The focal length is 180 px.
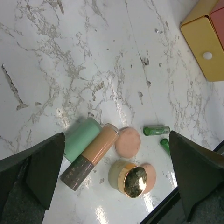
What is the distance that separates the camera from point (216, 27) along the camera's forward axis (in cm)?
38.9

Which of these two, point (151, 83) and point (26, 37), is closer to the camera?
point (26, 37)

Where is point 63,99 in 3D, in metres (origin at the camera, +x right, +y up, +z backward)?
(-0.076, 0.020, -0.289)

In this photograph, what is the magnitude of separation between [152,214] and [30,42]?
0.419 m

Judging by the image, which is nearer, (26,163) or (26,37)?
(26,163)

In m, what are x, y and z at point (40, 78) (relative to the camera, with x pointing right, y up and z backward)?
(-0.105, 0.049, -0.271)

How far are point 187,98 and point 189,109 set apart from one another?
30 mm

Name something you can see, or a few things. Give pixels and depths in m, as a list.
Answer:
- mint tube (81, 139): 0.278 m

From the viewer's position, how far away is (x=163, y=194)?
1.398 feet

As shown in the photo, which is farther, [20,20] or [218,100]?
[218,100]

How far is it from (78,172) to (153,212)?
0.790 feet

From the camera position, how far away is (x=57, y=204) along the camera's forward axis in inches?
11.25

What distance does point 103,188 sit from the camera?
13.09 inches

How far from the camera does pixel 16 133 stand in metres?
0.253

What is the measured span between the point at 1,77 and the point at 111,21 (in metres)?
0.212

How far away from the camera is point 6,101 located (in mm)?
248

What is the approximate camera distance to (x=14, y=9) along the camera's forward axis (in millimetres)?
252

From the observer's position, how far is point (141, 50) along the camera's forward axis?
0.377m
